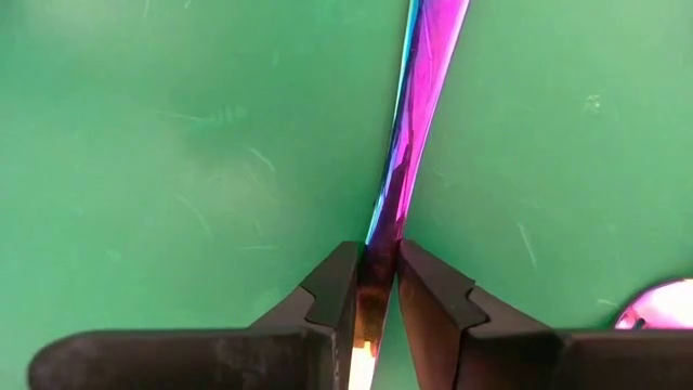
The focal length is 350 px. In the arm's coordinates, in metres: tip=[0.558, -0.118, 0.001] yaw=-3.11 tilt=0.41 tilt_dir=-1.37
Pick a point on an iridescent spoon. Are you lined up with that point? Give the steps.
Iridescent spoon: pixel (661, 310)
Spot straight below the gripper: (381, 259)
Offset right in the picture ≈ 0.075 m
Offset up in the picture ≈ -0.012 m
Picture right, in the arm's axes = (cos(yaw), sin(yaw)) = (cos(-3.11), sin(-3.11)) = (-1.000, -0.032)
Picture up, in the arm's axes = (-sin(yaw), cos(yaw)) = (0.032, -1.000)
Move = offset right × picture right + offset up × picture up = 0.075 × (-1.000, -0.032) + (-0.012) × (0.032, -1.000) = (-0.075, 0.010) m
New position = tip + move = (0.558, -0.118) + (-0.075, 0.010) = (0.483, -0.108) m
Length of the move = √((-0.075)² + 0.010²) = 0.076 m
Lined up (within 0.02 m)? 0.076 ≥ 0.02, so no
